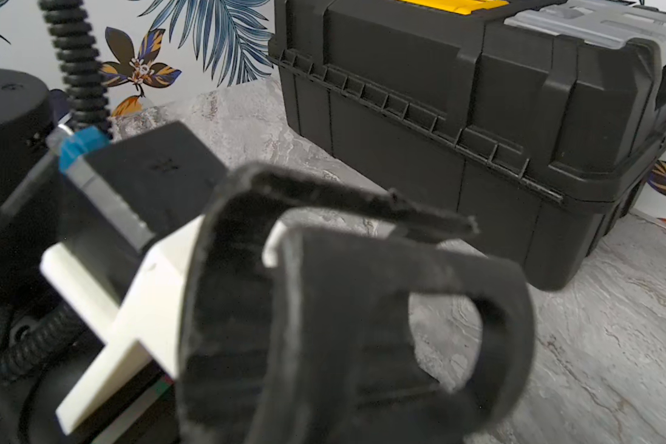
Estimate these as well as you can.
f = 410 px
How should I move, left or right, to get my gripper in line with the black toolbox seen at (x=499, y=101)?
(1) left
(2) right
2

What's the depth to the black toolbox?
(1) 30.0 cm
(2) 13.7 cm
1

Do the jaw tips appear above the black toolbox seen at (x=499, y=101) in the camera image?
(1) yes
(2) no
2

